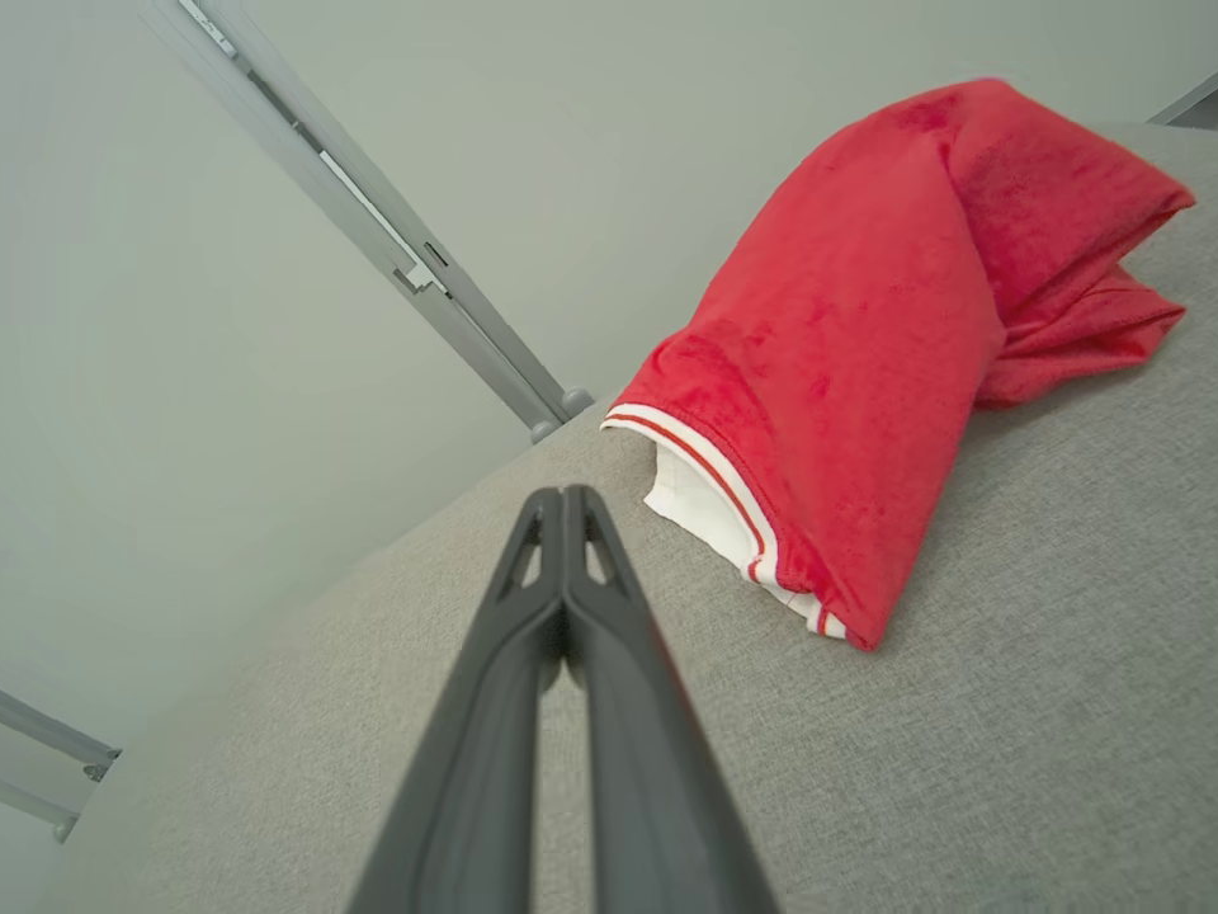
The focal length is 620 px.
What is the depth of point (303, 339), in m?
0.731
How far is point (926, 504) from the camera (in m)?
0.207
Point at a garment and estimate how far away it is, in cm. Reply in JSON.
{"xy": [924, 290], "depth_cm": 22.5}
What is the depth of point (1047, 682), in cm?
17.1
